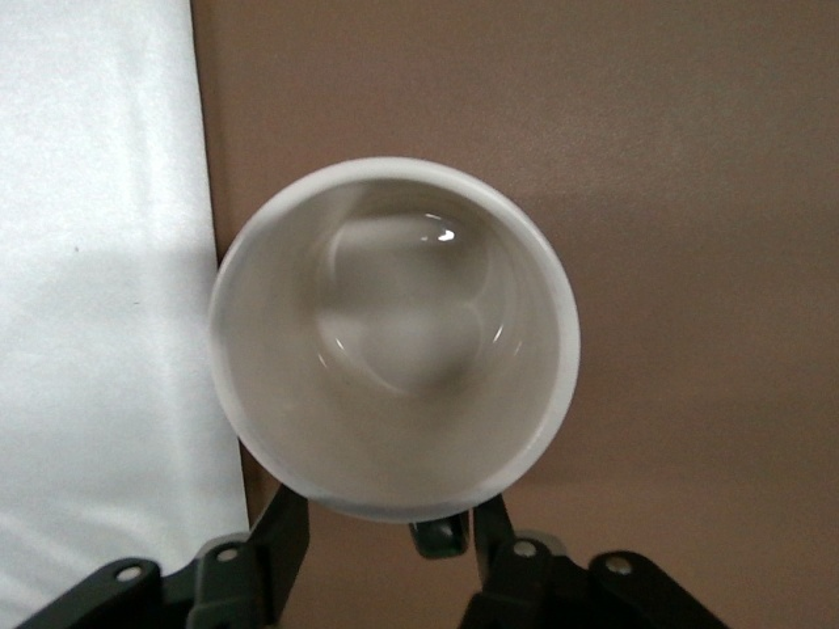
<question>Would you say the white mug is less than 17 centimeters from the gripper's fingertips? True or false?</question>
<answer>True</answer>
